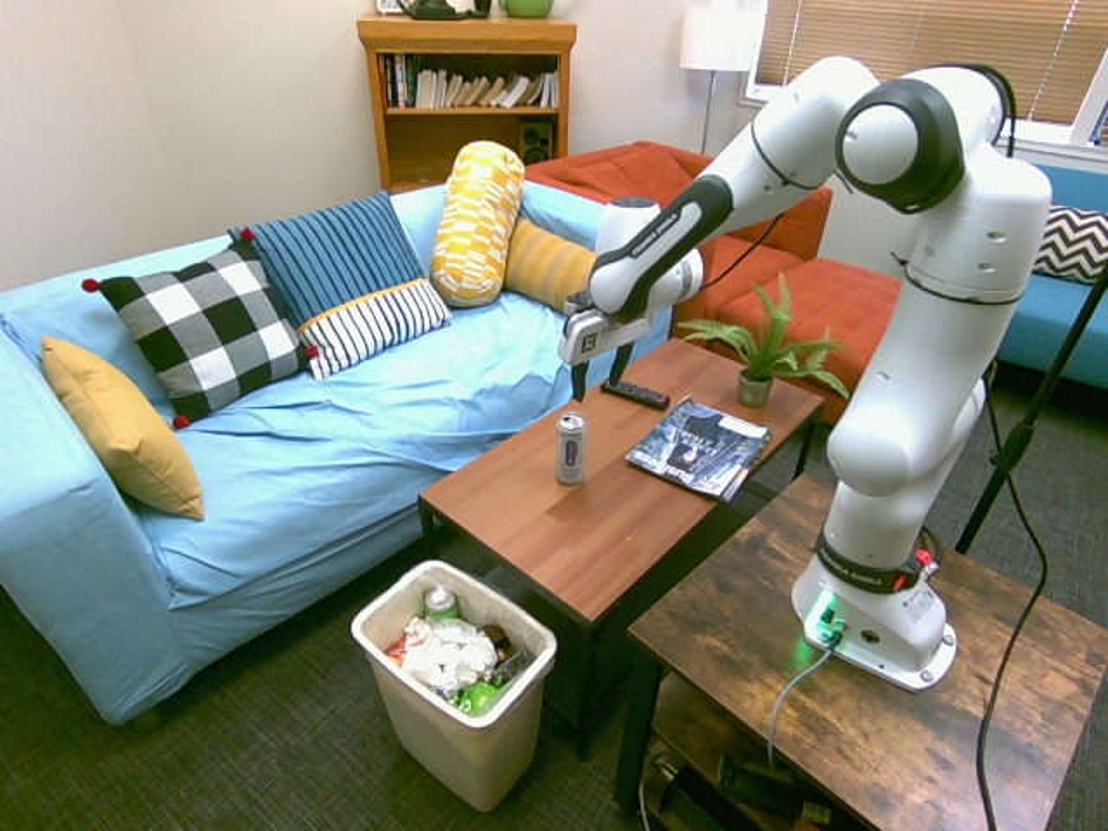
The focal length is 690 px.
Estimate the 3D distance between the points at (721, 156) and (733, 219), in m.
0.074
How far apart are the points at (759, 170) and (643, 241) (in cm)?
16.3
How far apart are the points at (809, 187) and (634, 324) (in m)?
0.418
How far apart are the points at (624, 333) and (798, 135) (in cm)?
47.2
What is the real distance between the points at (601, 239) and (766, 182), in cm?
29.9
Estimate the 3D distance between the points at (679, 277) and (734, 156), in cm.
20.3
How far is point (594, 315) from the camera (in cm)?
108.6
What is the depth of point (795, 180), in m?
0.767
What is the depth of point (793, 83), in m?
0.726
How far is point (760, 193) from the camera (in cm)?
78.6
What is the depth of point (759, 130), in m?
0.759
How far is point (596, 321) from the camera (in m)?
1.080
